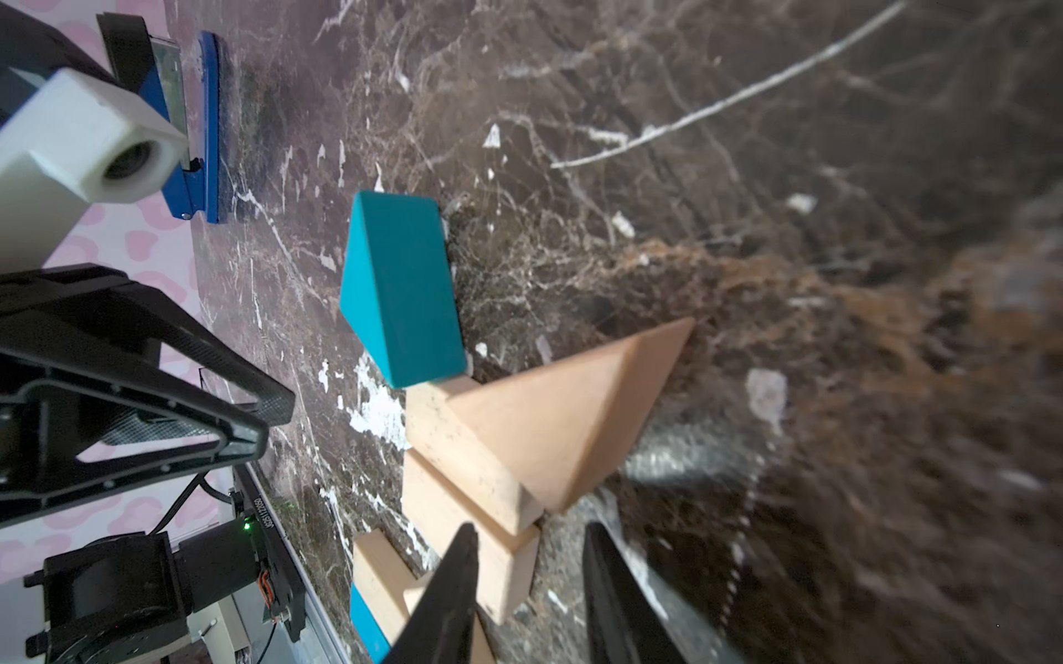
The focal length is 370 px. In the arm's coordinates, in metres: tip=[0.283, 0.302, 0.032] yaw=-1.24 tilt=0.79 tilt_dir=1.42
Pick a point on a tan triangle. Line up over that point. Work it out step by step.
Tan triangle: pixel (568, 413)
Where the gripper would land: (575, 510)
Offset right in the picture: about 0.019 m
Offset up in the picture: about 0.039 m
Picture right, in the arm's axes = (cos(yaw), sin(yaw)) = (cos(-1.24), sin(-1.24)) = (0.325, -0.946)
Picture up, in the arm's axes = (-sin(yaw), cos(yaw)) = (0.946, 0.325)
Move = offset right * picture right + offset up * picture up = 0.019 * (0.325, -0.946) + 0.039 * (0.946, 0.325) = (0.043, -0.005) m
New position = tip + move = (0.283, 0.302) + (0.043, -0.005) = (0.326, 0.297) m
Distance to move = sqrt(0.043^2 + (-0.005)^2) = 0.043 m
Lined up before the move (within 0.02 m)? 0.043 >= 0.02, so no
